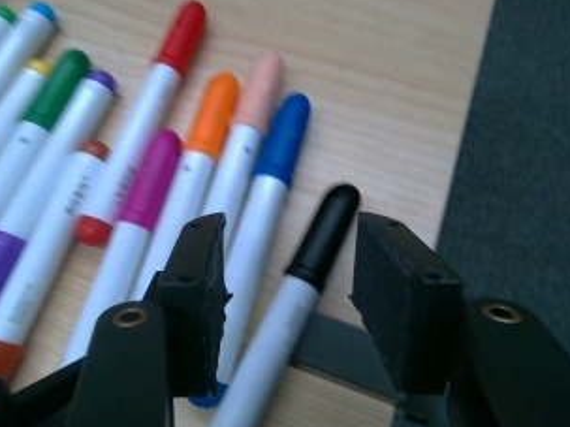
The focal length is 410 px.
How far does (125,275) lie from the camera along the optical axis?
0.156m

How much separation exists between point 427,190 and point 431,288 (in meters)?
0.127

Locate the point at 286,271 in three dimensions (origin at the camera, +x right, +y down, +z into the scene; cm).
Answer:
(0.0, 2.3, 16.5)

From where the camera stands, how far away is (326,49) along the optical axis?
0.221 m

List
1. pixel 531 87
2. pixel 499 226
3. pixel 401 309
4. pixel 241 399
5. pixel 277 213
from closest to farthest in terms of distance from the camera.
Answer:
pixel 401 309, pixel 241 399, pixel 277 213, pixel 499 226, pixel 531 87

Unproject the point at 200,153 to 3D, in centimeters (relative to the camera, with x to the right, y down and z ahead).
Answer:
(-3.7, -2.6, 17.5)

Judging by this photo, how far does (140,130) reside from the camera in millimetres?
180

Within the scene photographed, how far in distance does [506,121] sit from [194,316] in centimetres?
113.2

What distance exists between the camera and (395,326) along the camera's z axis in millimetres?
79

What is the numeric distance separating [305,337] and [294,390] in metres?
0.020

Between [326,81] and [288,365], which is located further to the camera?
[326,81]

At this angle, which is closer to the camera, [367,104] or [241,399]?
[241,399]

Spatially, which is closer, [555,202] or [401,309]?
[401,309]

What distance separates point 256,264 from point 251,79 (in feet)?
0.293

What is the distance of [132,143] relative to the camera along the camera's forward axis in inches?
6.97

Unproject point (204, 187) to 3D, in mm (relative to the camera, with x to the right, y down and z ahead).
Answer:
(-35, -11, 173)

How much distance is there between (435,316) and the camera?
73 mm

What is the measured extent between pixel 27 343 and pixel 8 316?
0.016 meters

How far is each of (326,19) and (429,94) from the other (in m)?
0.071

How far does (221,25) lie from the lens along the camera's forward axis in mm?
225

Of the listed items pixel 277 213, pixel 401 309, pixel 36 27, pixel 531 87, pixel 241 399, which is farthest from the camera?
pixel 531 87

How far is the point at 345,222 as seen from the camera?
17.5cm

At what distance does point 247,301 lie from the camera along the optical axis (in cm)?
15.8
